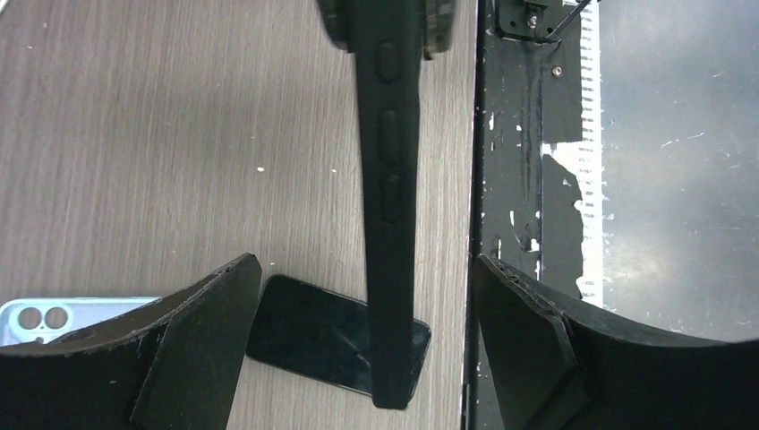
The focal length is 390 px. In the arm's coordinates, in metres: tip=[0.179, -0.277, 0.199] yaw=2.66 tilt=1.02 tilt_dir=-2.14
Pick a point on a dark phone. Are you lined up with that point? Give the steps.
Dark phone: pixel (309, 331)
Spot straight below the gripper: (371, 263)
Gap right in the picture ≈ -0.026 m
Gap up in the picture ≈ -0.052 m
Picture right, in the arm's axes = (cos(yaw), sin(yaw)) = (cos(2.66), sin(2.66)) = (-0.886, 0.463)
Picture up, in the arm's axes = (-sin(yaw), cos(yaw)) = (-0.463, -0.886)
Move = gap right × picture right + gap up × picture up = -0.026 × (-0.886, 0.463) + (-0.052) × (-0.463, -0.886) = (0.047, 0.034) m
Target = tip + move = (0.179, -0.277) + (0.047, 0.034) = (0.226, -0.243) m
Length of the move = √(0.047² + 0.034²) = 0.058 m
Lined up (within 0.02 m)? 0.058 ≥ 0.02, so no
